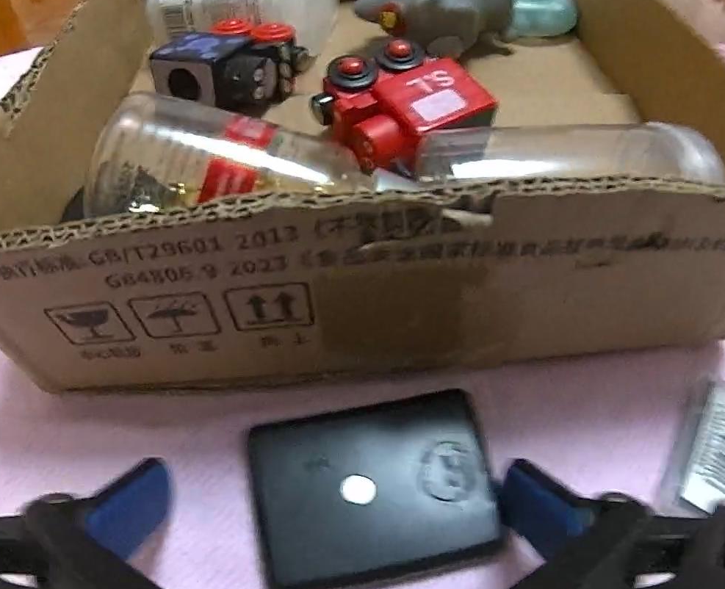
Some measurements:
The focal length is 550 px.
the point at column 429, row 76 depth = 0.18 m
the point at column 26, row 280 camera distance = 0.11 m
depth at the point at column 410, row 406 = 0.15 m
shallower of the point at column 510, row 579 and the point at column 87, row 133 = the point at column 510, row 579
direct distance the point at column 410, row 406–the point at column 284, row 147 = 0.08 m
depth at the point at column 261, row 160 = 0.13 m
